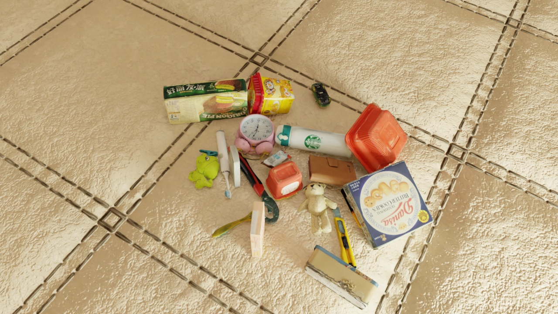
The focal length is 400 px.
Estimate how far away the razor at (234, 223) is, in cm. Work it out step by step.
Edge pixels: (211, 236), (251, 215)
Actual span across the line of sight ≈ 11.6 cm
Apparent span = √((251 - 211)² + (236 - 215)²) = 45 px
Distance = focal length × actual span / apparent span = 400 × 11.6 / 45 = 103.1 cm
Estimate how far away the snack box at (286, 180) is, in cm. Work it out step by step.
Edge pixels: (268, 189), (301, 172)
Actual span across the line of sight ≈ 10.0 cm
Apparent span = √((301 - 268)² + (189 - 172)²) = 37 px
Distance = focal length × actual span / apparent span = 400 × 10.0 / 37 = 108.1 cm
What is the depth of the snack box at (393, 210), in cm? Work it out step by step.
Edge pixels: (371, 173), (402, 236)
Actual span across the line of sight ≈ 18.4 cm
Apparent span = √((402 - 371)² + (236 - 173)²) = 70 px
Distance = focal length × actual span / apparent span = 400 × 18.4 / 70 = 105.1 cm
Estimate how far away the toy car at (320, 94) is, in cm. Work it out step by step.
Edge pixels: (315, 82), (326, 106)
Actual span across the line of sight ≈ 8.3 cm
Apparent span = √((326 - 315)² + (106 - 82)²) = 26 px
Distance = focal length × actual span / apparent span = 400 × 8.3 / 26 = 127.7 cm
